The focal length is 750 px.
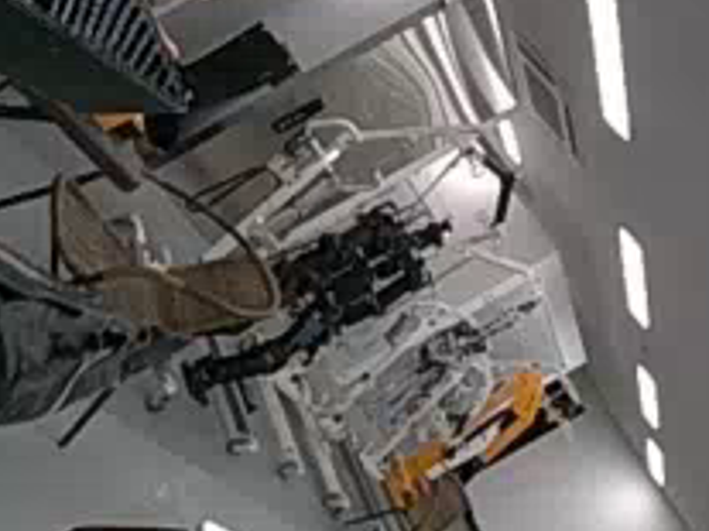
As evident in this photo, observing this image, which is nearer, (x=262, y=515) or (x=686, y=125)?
(x=262, y=515)

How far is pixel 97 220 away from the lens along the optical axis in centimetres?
218.7

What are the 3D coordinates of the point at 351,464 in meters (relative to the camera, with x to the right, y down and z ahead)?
(-0.016, 1.385, 5.148)

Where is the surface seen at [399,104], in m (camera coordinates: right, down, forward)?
(0.334, -1.145, 5.410)

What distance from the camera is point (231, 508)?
3074 mm

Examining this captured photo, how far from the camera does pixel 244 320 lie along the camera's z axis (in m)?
2.107

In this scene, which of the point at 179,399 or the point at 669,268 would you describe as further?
the point at 669,268

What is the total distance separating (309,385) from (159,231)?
63.39 inches

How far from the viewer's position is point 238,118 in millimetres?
5019

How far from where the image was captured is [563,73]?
5272 millimetres

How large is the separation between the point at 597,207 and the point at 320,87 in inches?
95.32

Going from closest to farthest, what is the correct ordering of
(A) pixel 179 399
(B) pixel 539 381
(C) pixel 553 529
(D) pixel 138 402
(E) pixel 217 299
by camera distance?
(E) pixel 217 299, (D) pixel 138 402, (A) pixel 179 399, (B) pixel 539 381, (C) pixel 553 529

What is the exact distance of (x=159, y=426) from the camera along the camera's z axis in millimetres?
2927

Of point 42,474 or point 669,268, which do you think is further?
point 669,268

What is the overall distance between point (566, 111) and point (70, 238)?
442.6 cm

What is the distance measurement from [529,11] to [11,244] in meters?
4.011

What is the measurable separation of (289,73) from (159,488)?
310.2 cm

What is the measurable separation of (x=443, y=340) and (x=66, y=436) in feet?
8.118

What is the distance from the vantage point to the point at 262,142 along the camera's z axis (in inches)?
200.05

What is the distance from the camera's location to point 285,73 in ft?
16.376

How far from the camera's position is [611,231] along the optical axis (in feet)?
19.297

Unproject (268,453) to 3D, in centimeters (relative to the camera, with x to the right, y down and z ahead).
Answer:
(-43.1, 97.4, 386.8)

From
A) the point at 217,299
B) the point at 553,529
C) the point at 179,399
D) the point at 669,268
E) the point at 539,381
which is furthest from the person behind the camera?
the point at 553,529
